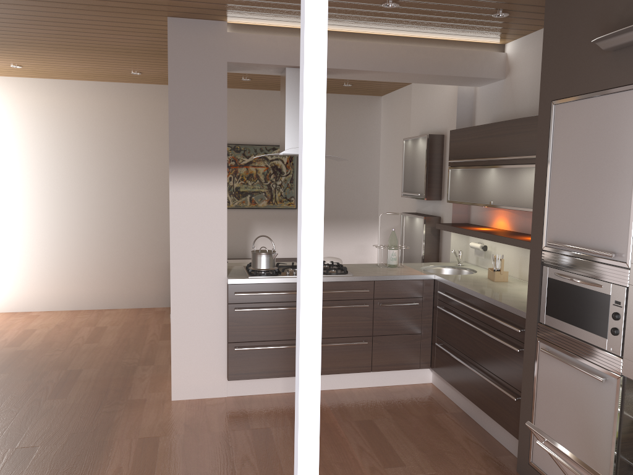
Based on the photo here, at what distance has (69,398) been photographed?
4008 mm

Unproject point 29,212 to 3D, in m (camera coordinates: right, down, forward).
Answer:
(-3.32, -0.29, 6.36)

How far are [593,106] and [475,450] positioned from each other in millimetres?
2098

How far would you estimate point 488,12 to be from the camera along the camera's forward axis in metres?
3.48

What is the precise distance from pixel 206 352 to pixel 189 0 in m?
2.39

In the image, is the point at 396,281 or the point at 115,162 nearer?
the point at 396,281

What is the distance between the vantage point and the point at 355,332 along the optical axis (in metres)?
4.17

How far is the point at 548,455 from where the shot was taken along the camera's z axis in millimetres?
2842

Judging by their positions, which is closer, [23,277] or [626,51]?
[626,51]

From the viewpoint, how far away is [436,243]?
16.7 feet

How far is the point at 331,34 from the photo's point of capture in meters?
3.99

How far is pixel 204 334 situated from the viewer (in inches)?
158

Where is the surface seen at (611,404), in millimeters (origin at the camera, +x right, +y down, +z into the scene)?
(1298, 735, 2410)

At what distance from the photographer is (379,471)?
3.09 m

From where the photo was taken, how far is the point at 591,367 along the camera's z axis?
253cm

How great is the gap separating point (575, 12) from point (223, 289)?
277cm

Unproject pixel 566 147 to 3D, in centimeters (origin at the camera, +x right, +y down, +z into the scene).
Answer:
(123, -44, 269)

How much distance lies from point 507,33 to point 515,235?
1473 mm

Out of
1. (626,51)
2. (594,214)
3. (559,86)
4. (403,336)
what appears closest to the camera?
(626,51)

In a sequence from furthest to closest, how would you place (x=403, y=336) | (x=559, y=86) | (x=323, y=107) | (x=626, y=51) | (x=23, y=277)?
(x=23, y=277), (x=403, y=336), (x=559, y=86), (x=626, y=51), (x=323, y=107)

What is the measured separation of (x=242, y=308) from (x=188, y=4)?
206 centimetres

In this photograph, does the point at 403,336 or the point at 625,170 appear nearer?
the point at 625,170

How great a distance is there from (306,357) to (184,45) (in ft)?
11.8
